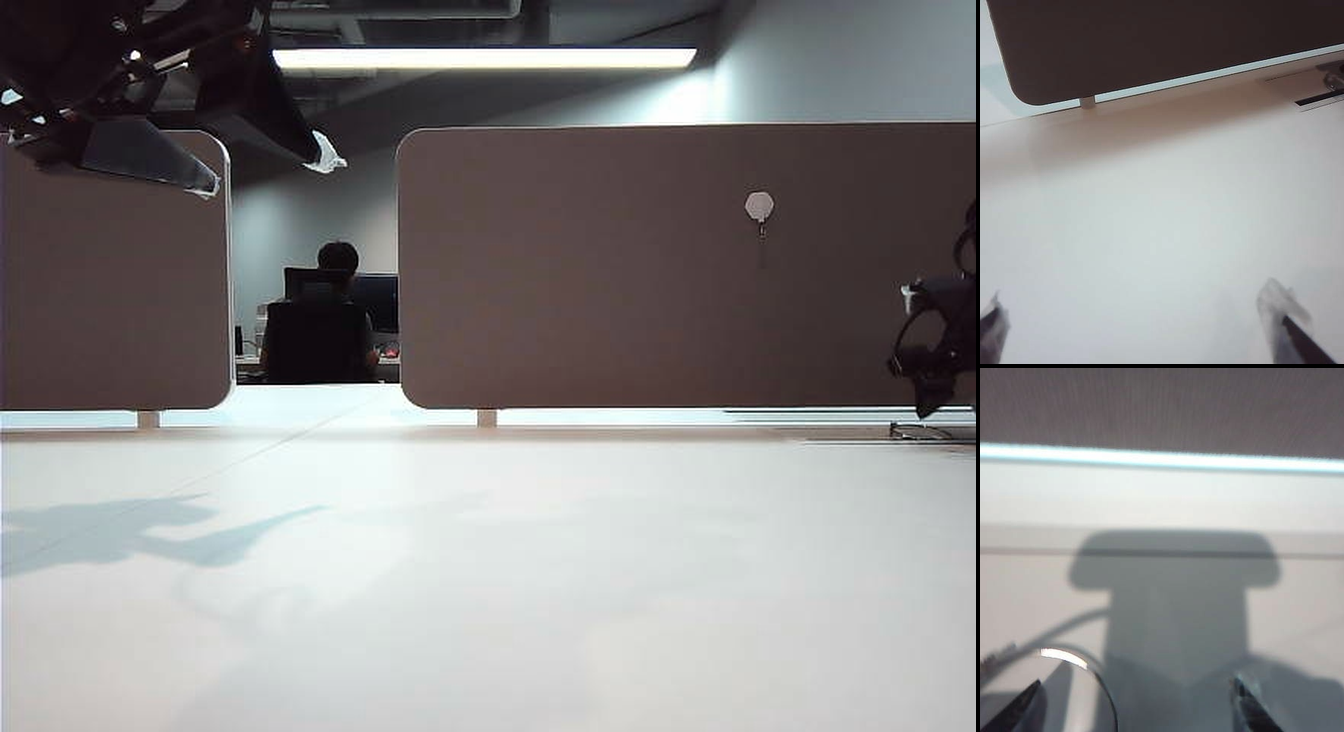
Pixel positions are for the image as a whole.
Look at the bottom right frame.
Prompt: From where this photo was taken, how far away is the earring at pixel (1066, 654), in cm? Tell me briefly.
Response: Seen from the camera, the earring at pixel (1066, 654) lies at a depth of 13.7 cm.

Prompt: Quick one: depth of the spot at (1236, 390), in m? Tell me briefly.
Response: The range from the camera to the spot at (1236, 390) is 0.105 m.

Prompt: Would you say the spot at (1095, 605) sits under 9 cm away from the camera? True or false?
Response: false

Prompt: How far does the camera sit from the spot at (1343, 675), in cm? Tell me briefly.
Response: Seen from the camera, the spot at (1343, 675) lies at a depth of 14.2 cm.

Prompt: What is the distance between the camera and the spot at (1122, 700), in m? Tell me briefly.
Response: The estimated depth of the spot at (1122, 700) from the camera is 0.132 m.

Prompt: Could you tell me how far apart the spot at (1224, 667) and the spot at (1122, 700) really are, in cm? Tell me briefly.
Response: Taking depth into account, the spot at (1224, 667) and the spot at (1122, 700) are 4.2 cm apart.

